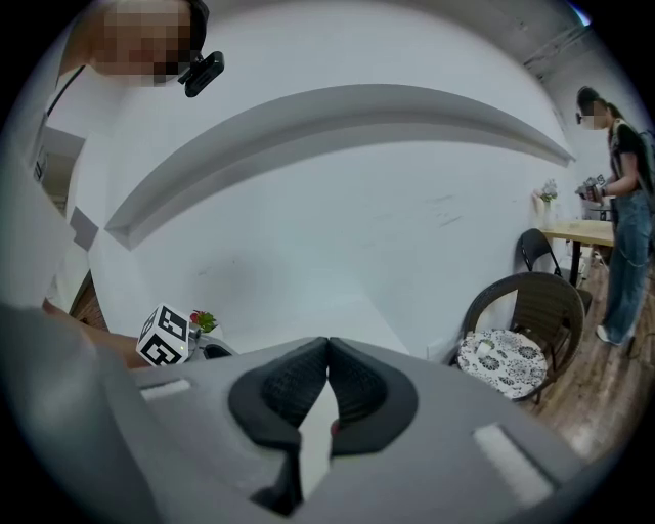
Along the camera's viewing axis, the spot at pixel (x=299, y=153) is 50.9 centimeters out.
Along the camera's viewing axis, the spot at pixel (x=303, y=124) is 48.7 centimeters out.
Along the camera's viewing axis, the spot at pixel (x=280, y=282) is 57.0 centimeters out.
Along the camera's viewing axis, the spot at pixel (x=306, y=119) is 46.3 centimeters out.
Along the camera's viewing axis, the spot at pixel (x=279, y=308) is 58.3 centimeters out.
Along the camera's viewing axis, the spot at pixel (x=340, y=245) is 55.8 centimeters out.
